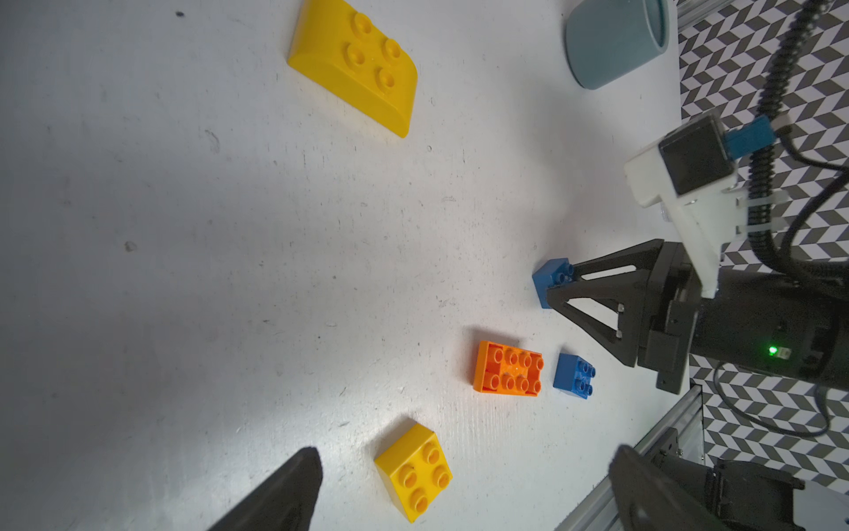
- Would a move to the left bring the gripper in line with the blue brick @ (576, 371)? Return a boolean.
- False
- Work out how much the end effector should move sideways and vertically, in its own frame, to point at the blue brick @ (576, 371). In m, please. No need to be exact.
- Move 0.12m right and 0.11m down.
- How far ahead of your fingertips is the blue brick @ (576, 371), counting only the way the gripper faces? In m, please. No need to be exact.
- About 0.15m along the axis.
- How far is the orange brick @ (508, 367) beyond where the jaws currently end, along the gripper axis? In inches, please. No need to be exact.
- 4in.
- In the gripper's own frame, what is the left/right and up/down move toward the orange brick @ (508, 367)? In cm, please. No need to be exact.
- Shift 5cm right and 6cm down.
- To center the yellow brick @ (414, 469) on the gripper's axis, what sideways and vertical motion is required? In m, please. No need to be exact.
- You'd move 0.02m left and 0.07m down.
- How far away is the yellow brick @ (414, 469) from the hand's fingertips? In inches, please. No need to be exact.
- About 3in.
